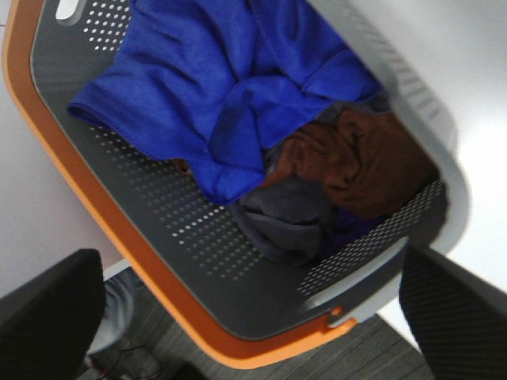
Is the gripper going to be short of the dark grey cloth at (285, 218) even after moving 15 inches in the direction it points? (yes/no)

no

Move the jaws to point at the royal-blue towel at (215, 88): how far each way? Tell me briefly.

Correction is 1.3 inches left and 0.5 inches up.

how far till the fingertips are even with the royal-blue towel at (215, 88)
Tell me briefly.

It's 11.5 inches.

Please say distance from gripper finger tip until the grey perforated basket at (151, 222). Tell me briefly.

Distance is 11.1 inches.

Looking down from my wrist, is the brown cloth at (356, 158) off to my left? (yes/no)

no

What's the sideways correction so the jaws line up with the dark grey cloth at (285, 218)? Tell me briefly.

Around 1.5 inches right.

